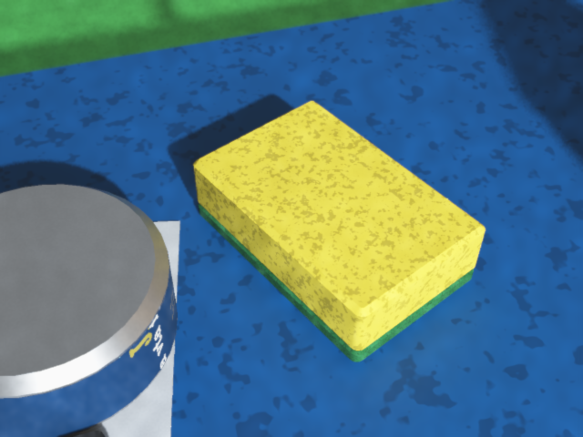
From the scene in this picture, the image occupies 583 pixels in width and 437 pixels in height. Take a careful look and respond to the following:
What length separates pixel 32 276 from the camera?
23.9cm

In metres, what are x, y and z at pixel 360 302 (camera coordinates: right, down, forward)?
(0.022, 0.027, 0.243)

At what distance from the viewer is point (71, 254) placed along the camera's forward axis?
246mm

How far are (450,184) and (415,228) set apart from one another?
63 millimetres

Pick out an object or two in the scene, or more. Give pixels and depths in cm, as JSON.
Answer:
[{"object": "sponge", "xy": [337, 227], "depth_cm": 26.5}]

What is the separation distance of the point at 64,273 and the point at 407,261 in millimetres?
110

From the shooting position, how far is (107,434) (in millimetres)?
241

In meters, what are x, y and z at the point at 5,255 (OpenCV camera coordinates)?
(-0.091, 0.012, 0.245)

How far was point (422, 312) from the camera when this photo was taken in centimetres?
27.2

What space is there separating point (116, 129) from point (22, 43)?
1.479 meters

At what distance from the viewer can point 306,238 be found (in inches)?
10.28

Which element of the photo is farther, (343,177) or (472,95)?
(472,95)

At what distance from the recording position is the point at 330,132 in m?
0.299

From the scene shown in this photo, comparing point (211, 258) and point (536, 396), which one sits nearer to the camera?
point (536, 396)

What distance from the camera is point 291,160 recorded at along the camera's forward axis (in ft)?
0.944

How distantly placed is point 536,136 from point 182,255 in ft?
0.545

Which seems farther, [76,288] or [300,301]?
[300,301]

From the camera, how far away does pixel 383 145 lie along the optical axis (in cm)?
33.8
